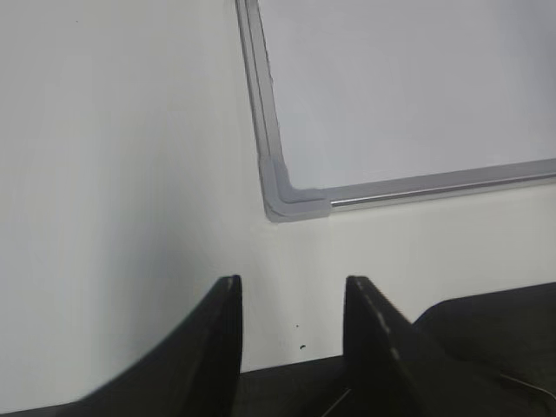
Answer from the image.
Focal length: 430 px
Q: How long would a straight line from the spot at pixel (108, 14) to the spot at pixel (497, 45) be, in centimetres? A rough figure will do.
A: 35 centimetres.
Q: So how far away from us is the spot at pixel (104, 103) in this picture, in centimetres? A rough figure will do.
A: 36 centimetres.
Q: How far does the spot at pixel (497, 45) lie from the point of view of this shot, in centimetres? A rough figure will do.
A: 39 centimetres.
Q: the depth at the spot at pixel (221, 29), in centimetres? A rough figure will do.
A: 38 centimetres.
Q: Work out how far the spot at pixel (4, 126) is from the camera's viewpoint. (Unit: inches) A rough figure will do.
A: 14 inches.
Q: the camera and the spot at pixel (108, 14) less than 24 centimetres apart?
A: No.
